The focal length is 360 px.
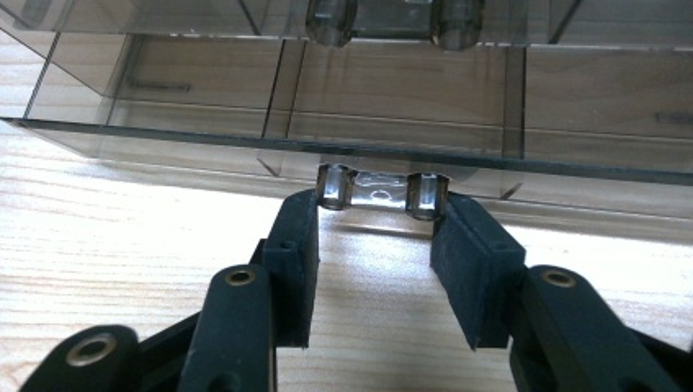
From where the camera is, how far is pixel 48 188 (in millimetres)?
138

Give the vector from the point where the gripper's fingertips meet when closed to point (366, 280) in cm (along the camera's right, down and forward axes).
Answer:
(-0.2, 2.0, -0.1)

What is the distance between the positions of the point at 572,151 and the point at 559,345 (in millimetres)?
80

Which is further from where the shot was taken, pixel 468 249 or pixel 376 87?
pixel 376 87

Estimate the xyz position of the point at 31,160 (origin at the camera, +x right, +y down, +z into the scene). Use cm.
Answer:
(-12.7, -1.4, 14.3)

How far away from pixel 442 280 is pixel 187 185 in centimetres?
9.4

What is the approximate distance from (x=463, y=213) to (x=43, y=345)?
146 millimetres

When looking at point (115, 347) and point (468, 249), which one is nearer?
point (115, 347)

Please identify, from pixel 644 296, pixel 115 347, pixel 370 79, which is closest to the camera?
pixel 115 347

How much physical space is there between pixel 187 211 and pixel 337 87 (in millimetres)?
70

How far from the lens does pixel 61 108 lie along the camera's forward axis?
0.482ft

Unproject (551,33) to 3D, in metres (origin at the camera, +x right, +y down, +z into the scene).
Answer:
(0.045, -0.035, 0.077)

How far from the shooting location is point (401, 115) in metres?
0.12

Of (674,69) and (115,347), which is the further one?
(674,69)

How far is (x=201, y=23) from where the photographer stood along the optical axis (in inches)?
3.55

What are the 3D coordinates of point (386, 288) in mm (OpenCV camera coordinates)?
(13, 29, 110)

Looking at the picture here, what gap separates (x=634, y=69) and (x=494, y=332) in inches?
4.06

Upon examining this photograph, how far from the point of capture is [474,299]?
7.1 cm

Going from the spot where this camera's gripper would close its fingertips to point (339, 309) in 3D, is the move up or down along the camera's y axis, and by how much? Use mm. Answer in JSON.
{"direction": "down", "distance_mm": 29}

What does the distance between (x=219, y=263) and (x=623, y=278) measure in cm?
12.4

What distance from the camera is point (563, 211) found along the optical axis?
0.11 metres

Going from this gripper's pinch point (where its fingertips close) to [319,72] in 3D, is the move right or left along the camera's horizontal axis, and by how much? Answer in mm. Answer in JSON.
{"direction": "left", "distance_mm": 19}

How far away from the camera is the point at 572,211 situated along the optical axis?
107 mm

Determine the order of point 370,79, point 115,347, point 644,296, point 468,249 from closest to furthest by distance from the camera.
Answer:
point 115,347 → point 468,249 → point 644,296 → point 370,79

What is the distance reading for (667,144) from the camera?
10.8cm

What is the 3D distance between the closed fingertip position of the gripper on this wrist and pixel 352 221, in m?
0.008

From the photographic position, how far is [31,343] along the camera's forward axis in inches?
4.85
